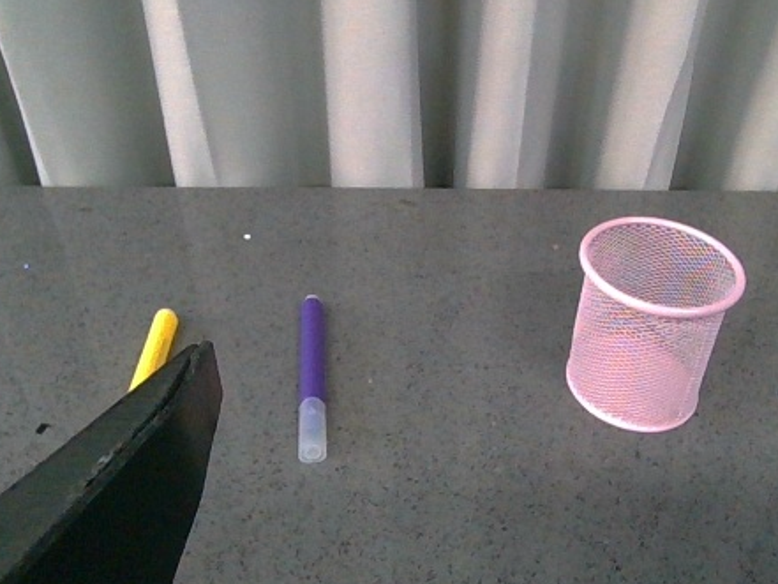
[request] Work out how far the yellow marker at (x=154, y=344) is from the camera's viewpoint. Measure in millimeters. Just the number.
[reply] 451
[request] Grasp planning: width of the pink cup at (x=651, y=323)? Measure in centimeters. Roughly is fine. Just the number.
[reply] 8
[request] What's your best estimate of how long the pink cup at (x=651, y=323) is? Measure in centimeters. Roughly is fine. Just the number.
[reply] 12
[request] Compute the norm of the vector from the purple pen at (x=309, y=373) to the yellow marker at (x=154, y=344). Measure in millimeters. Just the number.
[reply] 105
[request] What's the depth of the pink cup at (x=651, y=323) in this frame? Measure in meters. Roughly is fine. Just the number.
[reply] 0.36
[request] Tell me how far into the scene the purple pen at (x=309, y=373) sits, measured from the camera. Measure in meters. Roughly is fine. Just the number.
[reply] 0.44
